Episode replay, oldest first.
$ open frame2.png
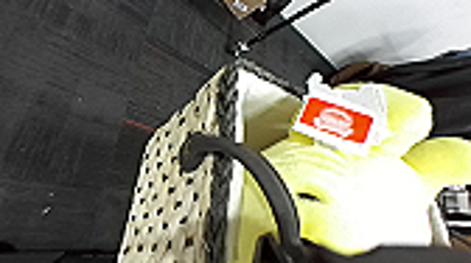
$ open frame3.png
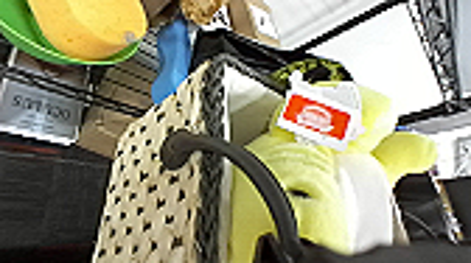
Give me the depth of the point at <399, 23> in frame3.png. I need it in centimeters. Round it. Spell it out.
One hundred forty-three centimetres.
